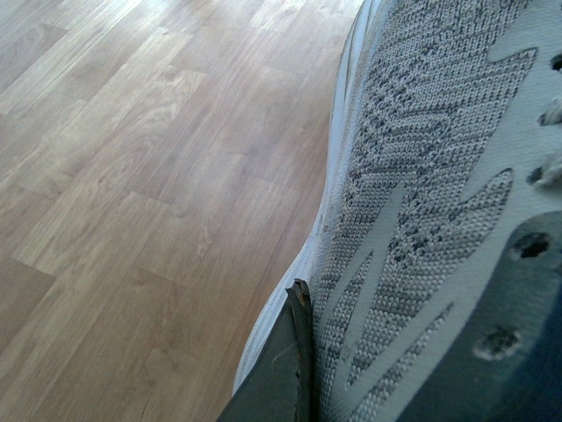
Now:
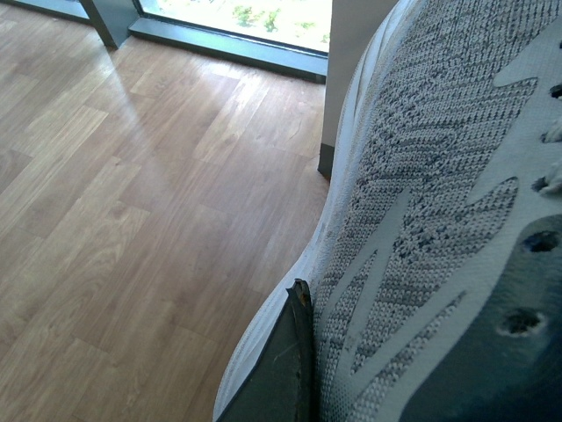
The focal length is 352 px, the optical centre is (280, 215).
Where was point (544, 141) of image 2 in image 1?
moved
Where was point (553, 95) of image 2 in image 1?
moved
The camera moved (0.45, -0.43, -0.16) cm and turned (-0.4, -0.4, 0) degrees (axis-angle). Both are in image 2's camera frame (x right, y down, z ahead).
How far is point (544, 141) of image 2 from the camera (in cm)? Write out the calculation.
In image 1: it moved, so can't triangulate
Estimated depth ≈ 6.7 cm
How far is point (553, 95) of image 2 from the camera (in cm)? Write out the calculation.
In image 1: it moved, so can't triangulate
Estimated depth ≈ 7.2 cm
